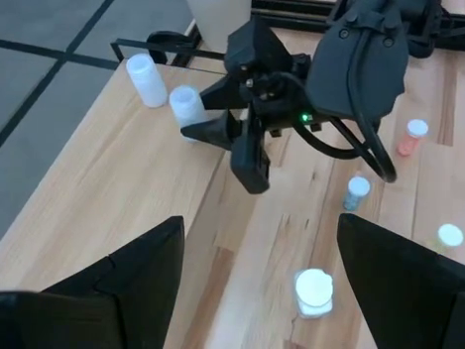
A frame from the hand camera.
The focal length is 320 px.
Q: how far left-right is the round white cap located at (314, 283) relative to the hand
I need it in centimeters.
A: Right by 8.0 cm
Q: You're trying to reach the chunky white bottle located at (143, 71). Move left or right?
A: Left
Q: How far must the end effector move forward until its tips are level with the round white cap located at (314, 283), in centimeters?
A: Approximately 19.0 cm
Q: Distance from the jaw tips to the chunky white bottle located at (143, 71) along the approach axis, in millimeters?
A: Approximately 286 mm
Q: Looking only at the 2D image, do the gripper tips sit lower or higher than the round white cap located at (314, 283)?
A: Higher
